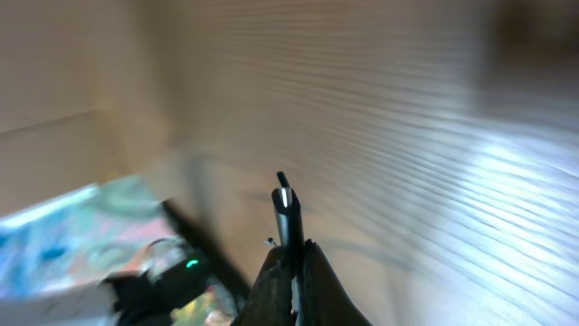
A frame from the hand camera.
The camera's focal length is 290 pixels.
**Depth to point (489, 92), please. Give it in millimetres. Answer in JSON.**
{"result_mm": 102}

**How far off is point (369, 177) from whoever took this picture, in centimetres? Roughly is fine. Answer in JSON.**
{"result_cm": 16}

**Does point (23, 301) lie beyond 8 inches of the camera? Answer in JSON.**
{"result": true}

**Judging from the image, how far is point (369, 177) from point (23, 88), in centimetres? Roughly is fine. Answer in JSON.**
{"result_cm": 87}

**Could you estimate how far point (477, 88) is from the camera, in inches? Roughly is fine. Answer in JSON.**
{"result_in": 4}

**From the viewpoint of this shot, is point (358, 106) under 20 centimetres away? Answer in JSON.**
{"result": true}

